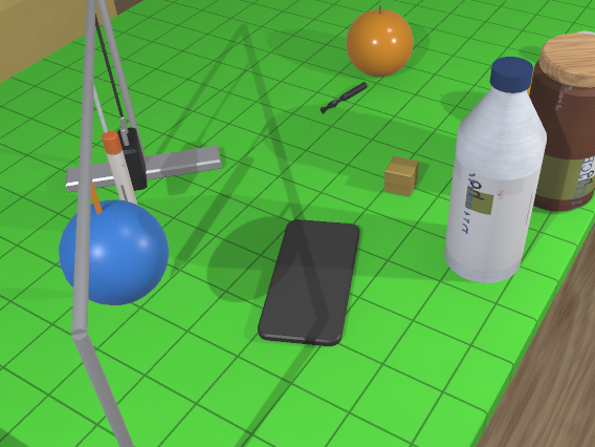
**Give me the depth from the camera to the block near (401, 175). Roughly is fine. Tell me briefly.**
Its depth is about 71 centimeters.

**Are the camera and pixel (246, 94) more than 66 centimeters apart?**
yep

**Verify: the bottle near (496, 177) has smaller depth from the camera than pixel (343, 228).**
yep

